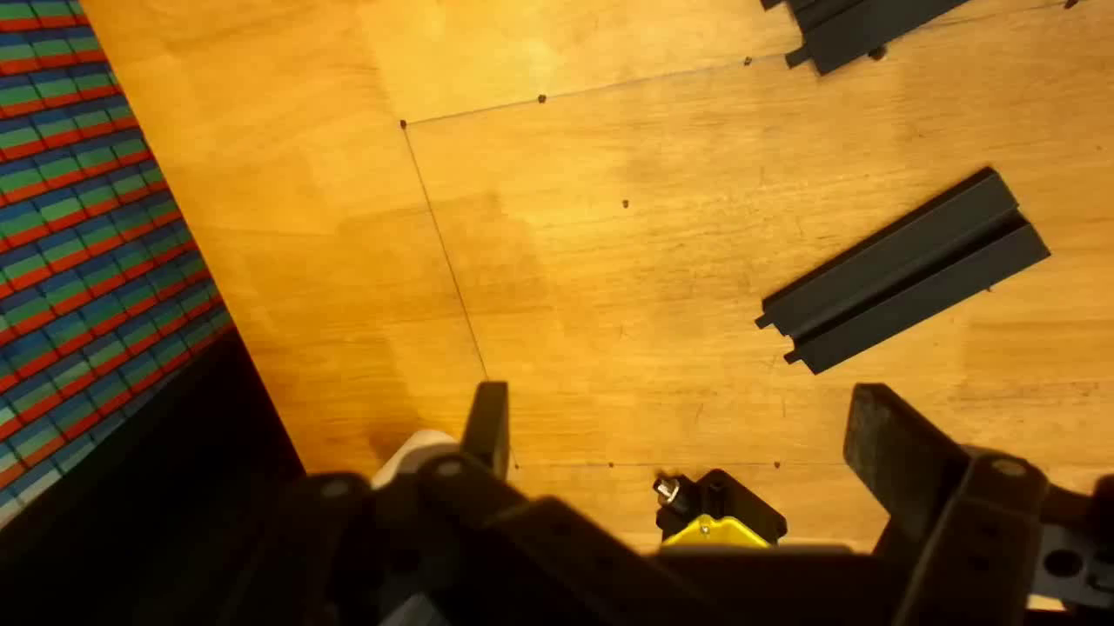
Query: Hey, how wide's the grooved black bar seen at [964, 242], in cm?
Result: 6.5 cm
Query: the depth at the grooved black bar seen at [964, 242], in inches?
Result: 15.4 in
